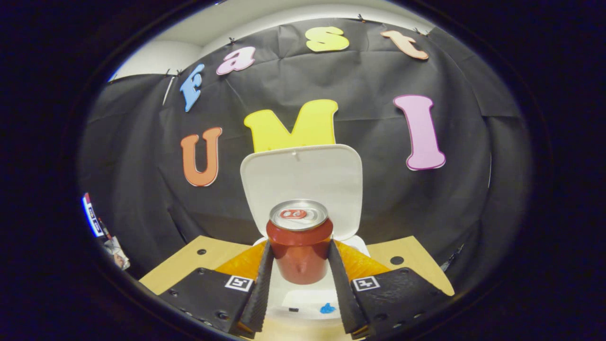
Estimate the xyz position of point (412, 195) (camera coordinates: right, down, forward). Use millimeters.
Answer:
(395, 81, 448)

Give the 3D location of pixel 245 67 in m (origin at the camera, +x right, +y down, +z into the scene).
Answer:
(-0.280, -0.578, 0.486)

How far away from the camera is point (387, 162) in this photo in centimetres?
44.7

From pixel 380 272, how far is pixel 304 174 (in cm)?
18.1

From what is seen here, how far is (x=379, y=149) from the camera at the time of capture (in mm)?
447

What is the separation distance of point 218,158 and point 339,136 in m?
0.510

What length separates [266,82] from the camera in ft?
1.595

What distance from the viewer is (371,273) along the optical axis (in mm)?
70

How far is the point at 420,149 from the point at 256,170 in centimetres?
50.0

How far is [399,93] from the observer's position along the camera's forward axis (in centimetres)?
38.1

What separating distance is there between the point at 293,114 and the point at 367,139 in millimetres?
269

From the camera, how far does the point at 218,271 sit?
0.227 ft

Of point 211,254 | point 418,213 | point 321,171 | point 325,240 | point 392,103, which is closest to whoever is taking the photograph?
point 325,240

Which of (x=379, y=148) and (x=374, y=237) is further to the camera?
(x=374, y=237)

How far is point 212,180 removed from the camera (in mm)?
605

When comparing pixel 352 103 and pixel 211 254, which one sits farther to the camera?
pixel 211 254

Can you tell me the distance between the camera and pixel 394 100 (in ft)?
1.292

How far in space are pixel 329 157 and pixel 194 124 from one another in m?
0.759

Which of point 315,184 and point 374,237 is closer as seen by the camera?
point 315,184

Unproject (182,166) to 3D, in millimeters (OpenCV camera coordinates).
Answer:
(-672, -56, 626)

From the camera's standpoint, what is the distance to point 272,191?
24.2 cm

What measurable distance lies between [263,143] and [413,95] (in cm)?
60.0

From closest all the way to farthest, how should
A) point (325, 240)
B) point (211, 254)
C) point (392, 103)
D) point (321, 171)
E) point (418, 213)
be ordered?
point (325, 240) → point (321, 171) → point (392, 103) → point (418, 213) → point (211, 254)
